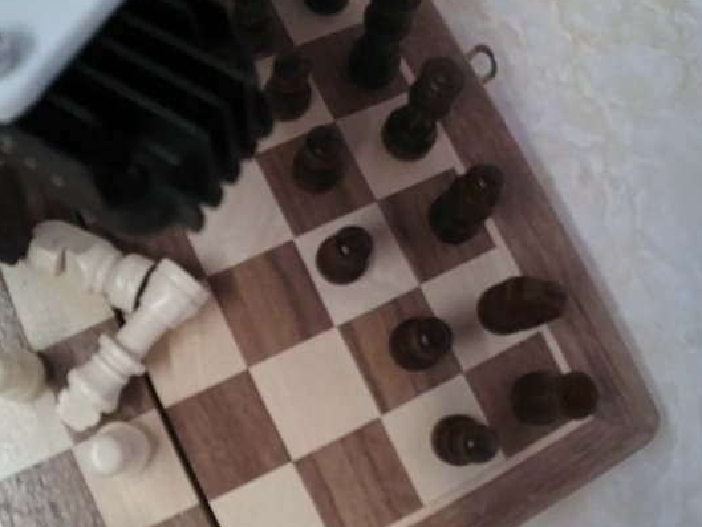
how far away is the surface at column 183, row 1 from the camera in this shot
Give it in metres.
0.085
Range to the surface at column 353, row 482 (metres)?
0.198
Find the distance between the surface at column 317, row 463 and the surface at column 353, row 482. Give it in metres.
0.012
